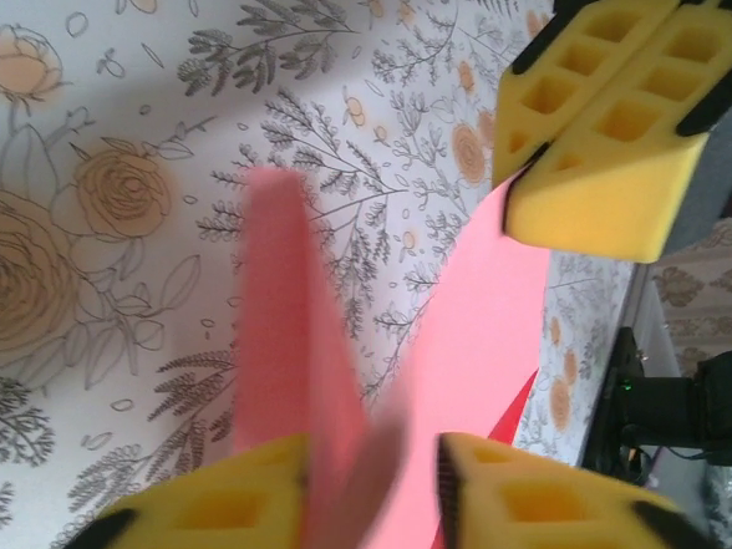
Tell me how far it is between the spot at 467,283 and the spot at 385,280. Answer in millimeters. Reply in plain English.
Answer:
The real-world distance between the spot at 467,283 and the spot at 385,280 is approximately 120 millimeters.
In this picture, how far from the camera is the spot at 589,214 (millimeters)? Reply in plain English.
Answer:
Relative to the camera, the spot at 589,214 sits at a depth of 105 millimeters.
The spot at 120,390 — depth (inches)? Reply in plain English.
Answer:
The z-distance from the camera to the spot at 120,390 is 5.3 inches.
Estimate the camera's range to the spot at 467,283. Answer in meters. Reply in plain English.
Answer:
Seen from the camera, the spot at 467,283 lies at a depth of 0.109 meters.
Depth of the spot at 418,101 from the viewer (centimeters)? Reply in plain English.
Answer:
The spot at 418,101 lies at roughly 27.2 centimeters from the camera.
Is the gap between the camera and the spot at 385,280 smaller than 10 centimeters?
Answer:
No
